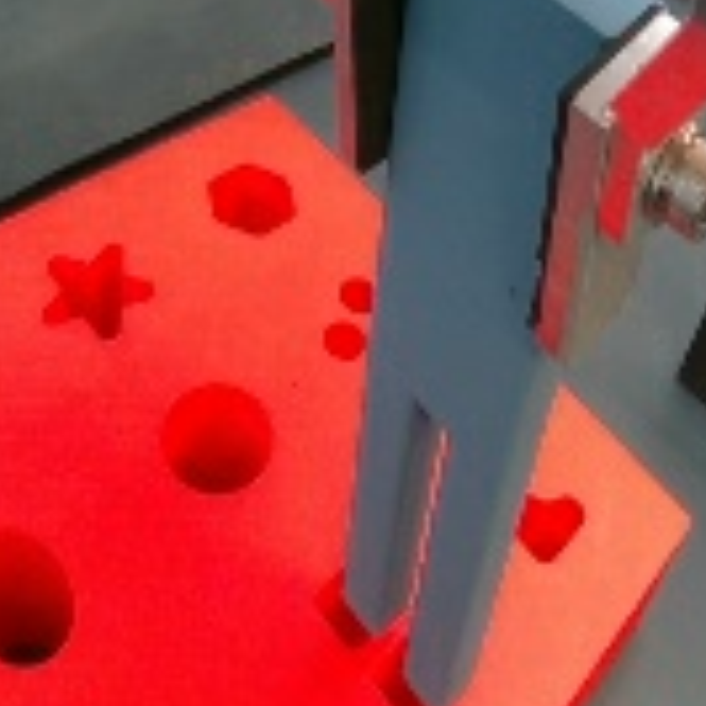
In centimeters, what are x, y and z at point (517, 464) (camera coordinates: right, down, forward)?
(3.2, 1.6, 16.1)

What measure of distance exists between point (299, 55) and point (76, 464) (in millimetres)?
282

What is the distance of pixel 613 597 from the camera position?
257 millimetres

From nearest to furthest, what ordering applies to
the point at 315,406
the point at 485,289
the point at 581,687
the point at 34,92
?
the point at 485,289 → the point at 581,687 → the point at 315,406 → the point at 34,92

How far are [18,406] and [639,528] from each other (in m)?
0.202

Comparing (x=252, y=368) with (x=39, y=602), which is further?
(x=252, y=368)

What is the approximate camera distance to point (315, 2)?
19.38 inches

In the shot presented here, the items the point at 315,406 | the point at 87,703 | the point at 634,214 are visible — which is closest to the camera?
the point at 634,214

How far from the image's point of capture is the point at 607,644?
0.248 m

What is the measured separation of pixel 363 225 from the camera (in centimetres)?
33.8

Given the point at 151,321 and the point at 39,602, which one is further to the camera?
the point at 151,321

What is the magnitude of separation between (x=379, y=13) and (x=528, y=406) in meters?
0.058

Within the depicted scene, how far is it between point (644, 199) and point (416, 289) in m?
0.061

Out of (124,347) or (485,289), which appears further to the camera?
(124,347)

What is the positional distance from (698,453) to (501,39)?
0.283 meters

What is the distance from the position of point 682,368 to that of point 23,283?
28.4 cm

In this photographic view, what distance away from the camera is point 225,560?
0.246 metres

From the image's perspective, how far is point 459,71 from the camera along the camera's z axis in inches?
5.30

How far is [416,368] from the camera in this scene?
0.555 feet

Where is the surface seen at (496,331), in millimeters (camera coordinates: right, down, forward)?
(26, -3, 148)

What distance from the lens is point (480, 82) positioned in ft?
0.432

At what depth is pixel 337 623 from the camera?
0.259m

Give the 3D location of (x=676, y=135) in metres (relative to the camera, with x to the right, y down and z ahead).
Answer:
(0.041, -0.020, 0.101)
